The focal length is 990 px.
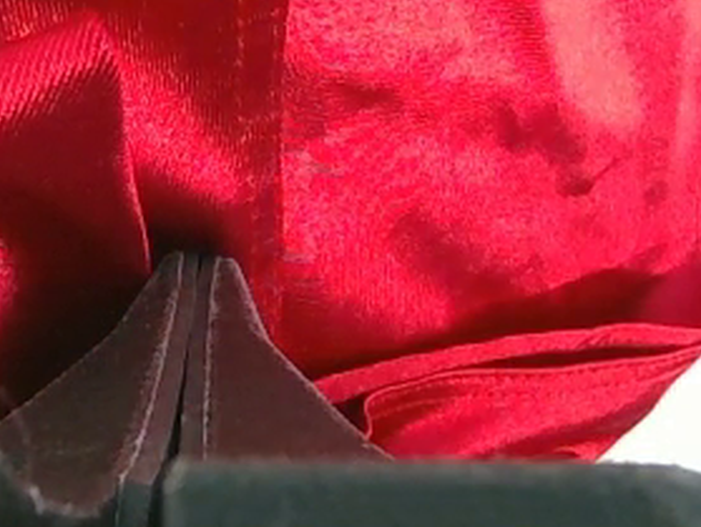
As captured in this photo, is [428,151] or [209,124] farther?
[428,151]

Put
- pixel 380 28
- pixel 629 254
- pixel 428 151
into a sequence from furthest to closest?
pixel 629 254, pixel 428 151, pixel 380 28

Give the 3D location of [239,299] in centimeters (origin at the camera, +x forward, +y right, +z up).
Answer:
(12.2, -1.4, -0.4)

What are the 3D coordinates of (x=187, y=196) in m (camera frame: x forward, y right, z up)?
(0.138, -0.023, 0.009)

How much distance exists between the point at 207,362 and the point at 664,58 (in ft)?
0.562

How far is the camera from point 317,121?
0.160m

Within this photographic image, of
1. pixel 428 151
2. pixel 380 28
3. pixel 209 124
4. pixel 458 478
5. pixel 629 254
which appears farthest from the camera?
pixel 629 254

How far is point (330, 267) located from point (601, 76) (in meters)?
0.081

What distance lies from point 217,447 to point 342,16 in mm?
90

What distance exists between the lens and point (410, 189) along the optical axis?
0.611ft

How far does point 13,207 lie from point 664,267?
0.210m

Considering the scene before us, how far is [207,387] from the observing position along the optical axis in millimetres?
94

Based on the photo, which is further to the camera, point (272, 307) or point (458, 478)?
point (272, 307)

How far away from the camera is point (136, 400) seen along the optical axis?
90mm

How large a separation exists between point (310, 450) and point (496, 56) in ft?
0.403

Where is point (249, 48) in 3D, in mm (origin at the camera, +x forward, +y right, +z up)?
(136, -14, 30)

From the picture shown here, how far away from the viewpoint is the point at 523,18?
0.608 ft

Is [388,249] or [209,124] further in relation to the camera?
[388,249]

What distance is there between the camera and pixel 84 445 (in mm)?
78

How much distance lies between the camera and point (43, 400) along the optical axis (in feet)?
0.294

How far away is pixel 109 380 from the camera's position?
9.5 cm

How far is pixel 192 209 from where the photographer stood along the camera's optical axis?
5.53 inches

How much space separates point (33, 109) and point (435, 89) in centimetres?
8.6
